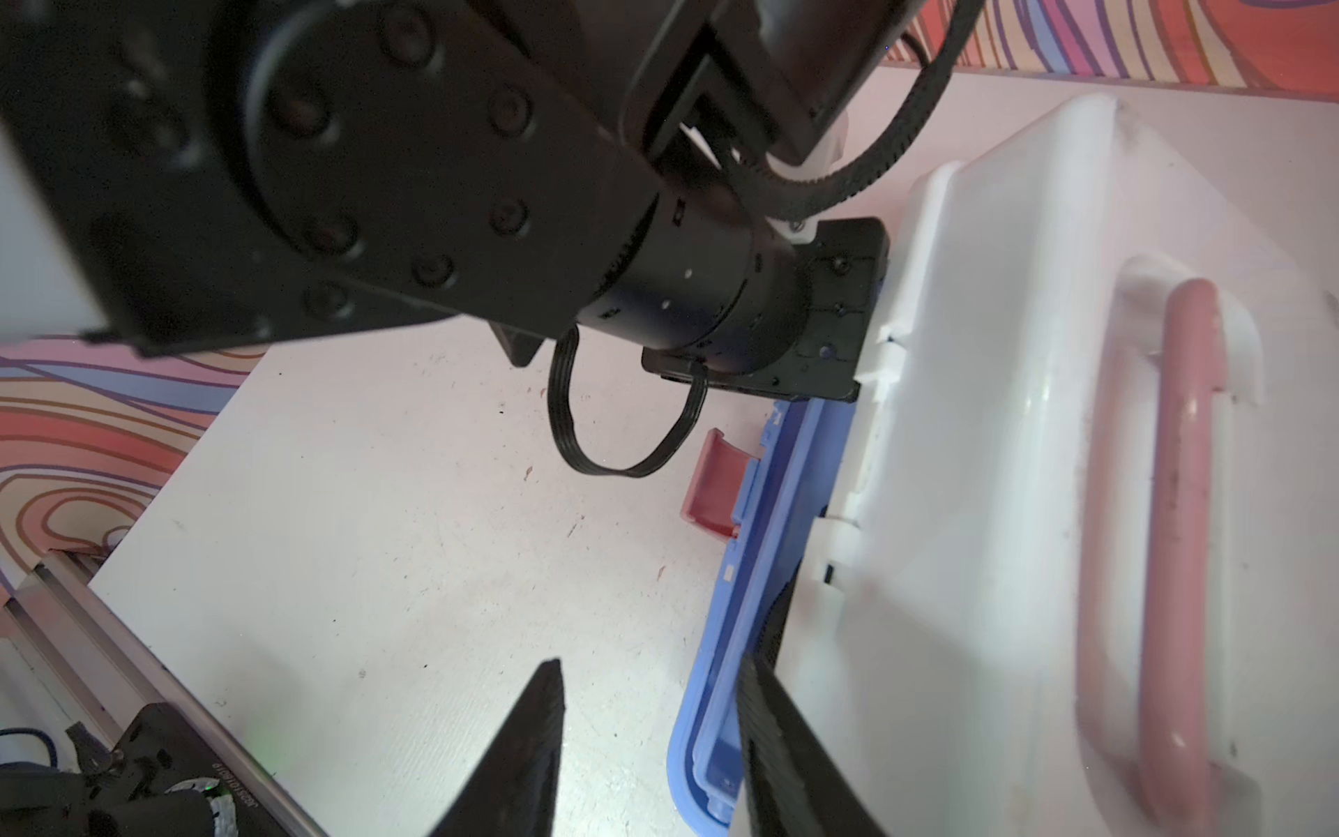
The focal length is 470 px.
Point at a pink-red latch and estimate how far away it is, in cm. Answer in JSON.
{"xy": [713, 485], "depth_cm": 23.6}
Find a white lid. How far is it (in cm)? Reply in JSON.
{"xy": [978, 434], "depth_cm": 11.2}
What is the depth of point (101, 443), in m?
0.418
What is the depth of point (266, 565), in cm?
37.0
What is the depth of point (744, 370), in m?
0.183
